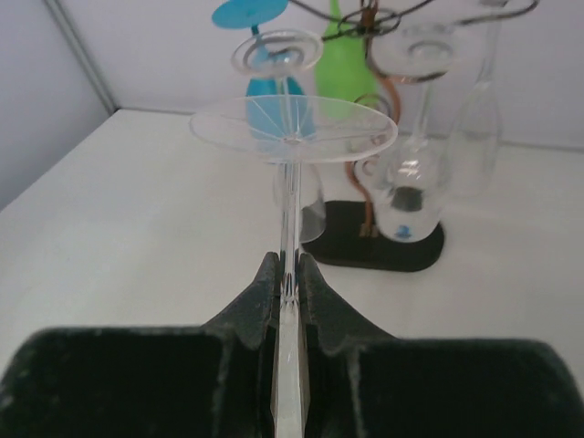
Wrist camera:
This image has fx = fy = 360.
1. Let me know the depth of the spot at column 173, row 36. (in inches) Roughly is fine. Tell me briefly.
The camera is 30 inches from the spot at column 173, row 36.
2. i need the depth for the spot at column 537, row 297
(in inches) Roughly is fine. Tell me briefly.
That's 18 inches.
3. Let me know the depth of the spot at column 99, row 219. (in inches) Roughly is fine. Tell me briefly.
Maybe 26 inches.
